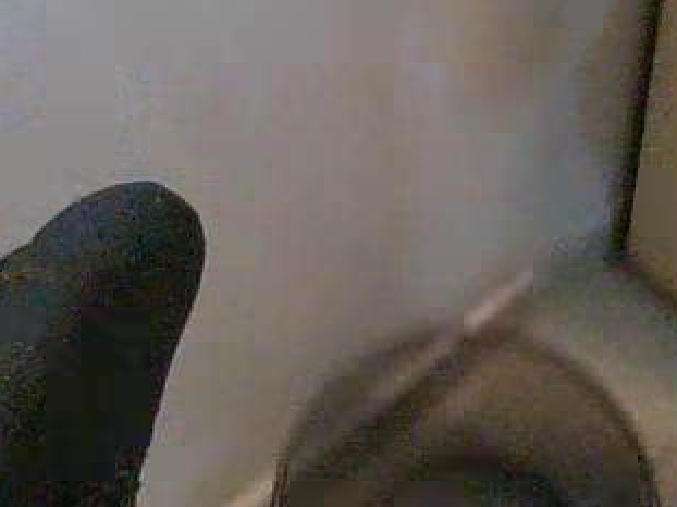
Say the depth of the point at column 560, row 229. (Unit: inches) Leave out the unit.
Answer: 30.4
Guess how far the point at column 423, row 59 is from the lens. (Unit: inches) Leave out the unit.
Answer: 18.7
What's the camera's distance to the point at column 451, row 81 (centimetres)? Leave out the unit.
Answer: 50.5
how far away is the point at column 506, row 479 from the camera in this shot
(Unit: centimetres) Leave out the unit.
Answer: 77.7
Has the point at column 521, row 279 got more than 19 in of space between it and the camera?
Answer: Yes.
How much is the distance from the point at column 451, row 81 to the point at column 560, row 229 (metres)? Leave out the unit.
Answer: 0.308
